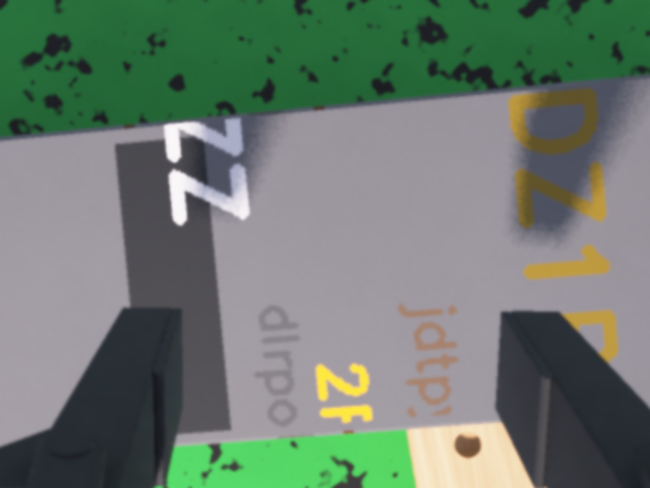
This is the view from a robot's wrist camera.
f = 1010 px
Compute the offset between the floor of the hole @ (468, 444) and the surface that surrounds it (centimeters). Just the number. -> 0.5
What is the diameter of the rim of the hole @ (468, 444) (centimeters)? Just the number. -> 0.7
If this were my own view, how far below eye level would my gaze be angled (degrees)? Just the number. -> 85
